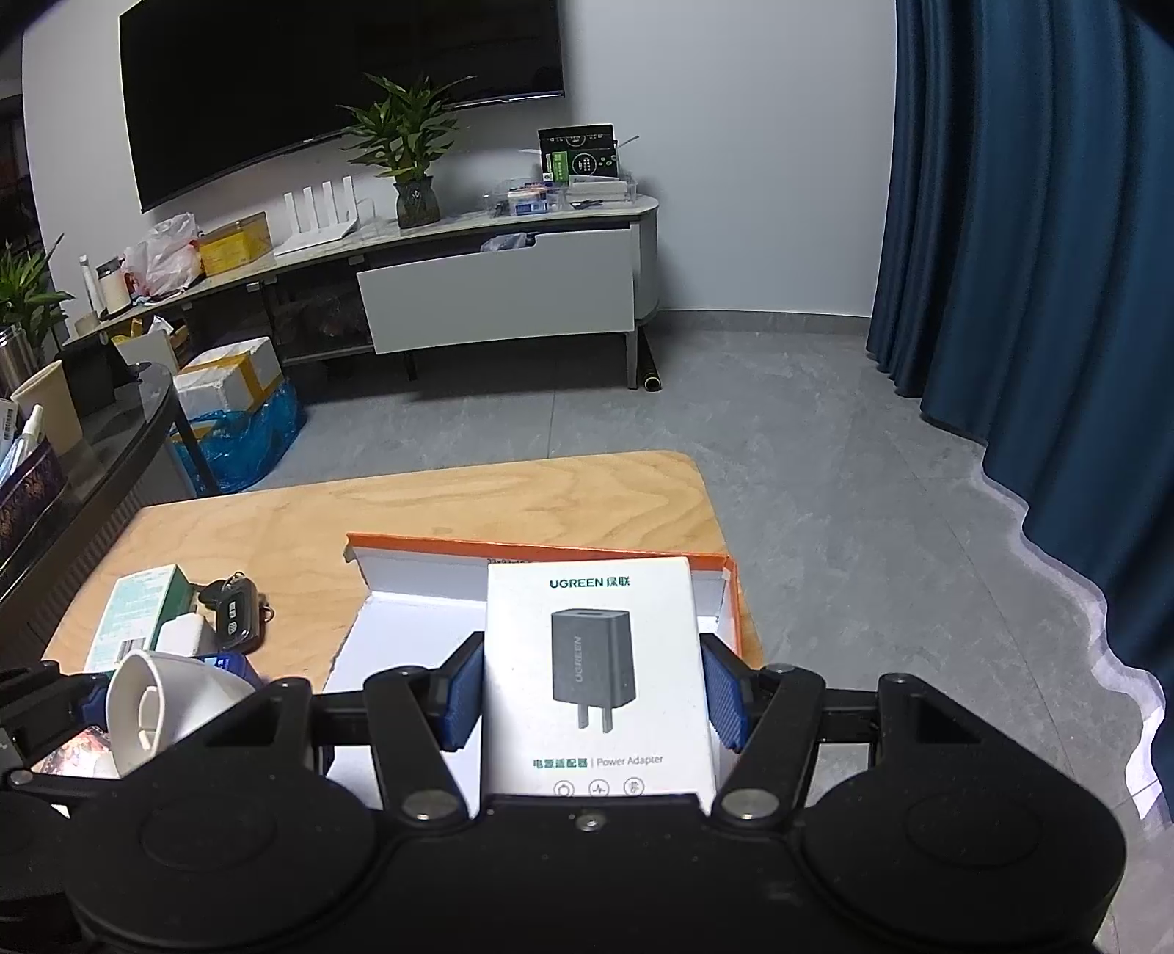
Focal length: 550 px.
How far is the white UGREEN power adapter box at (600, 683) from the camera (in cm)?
12.8
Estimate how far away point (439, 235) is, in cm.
105.9
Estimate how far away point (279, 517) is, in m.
0.411
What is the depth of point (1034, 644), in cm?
66.8
